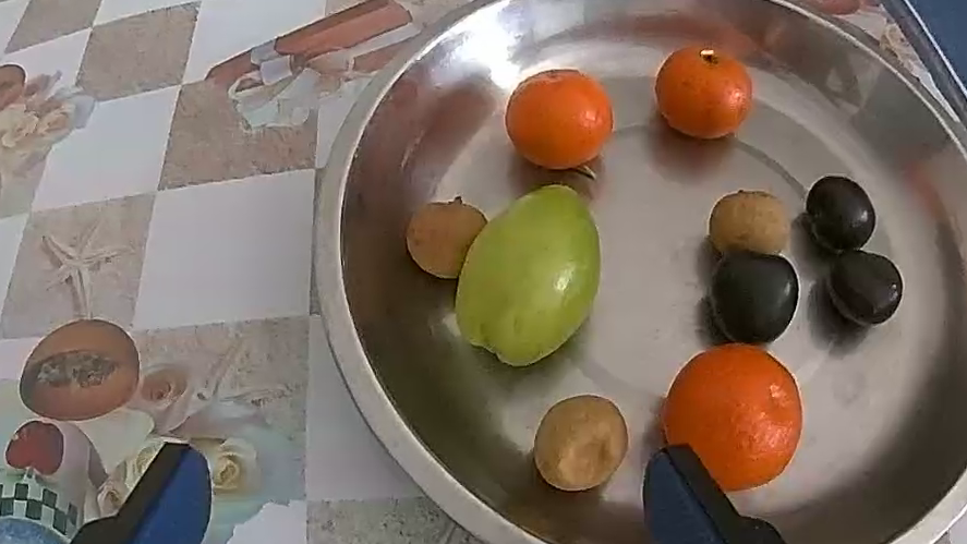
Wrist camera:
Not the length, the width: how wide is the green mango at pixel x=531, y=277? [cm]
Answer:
3.7
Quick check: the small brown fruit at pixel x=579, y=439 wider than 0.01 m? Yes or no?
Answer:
Yes
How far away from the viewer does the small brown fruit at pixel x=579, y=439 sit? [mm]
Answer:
166
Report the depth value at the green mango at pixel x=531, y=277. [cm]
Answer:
17.7
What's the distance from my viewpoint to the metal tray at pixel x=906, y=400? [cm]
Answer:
17.1
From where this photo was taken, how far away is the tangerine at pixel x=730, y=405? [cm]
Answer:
15.4
